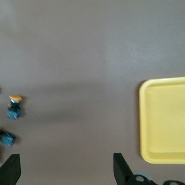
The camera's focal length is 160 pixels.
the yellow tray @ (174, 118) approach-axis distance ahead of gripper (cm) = 32
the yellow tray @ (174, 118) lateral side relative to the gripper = right
